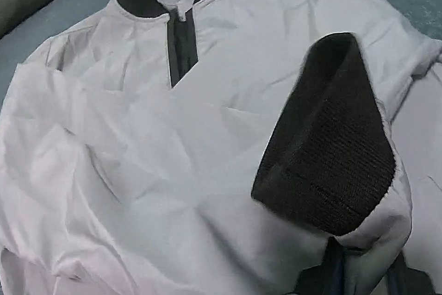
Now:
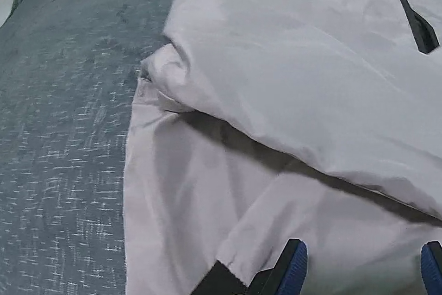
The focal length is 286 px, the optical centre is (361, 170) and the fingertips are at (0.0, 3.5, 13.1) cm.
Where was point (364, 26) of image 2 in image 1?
[121, 86]
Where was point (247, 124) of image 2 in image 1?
[15, 248]
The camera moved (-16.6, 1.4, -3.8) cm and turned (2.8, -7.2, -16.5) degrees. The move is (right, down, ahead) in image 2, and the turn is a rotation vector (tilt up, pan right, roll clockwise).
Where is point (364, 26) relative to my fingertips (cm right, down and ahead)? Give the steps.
Same point in image 1: (121, 86)
Lens distortion: too large to triangulate
Depth by eye ≈ 24.9 cm
Right of the camera ≈ 0.2 cm
Down from the camera ≈ -13.8 cm
Offset = (right, down, depth) - fingertips = (0.2, -13.8, 24.9) - (0.0, 3.5, 13.1) = (0.2, -17.3, 11.8) cm
If I closed now, would that point be between the fingertips? no
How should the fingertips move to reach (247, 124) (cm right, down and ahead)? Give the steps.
Same point in image 1: (15, 248)
Lens distortion: too large to triangulate
Depth by eye ≈ 14.4 cm
Right of the camera ≈ -6.1 cm
Down from the camera ≈ -2.5 cm
Offset = (right, down, depth) - fingertips = (-6.1, -2.5, 14.4) - (0.0, 3.5, 13.1) = (-6.1, -6.0, 1.3) cm
If I closed now, would that point be between the fingertips? no
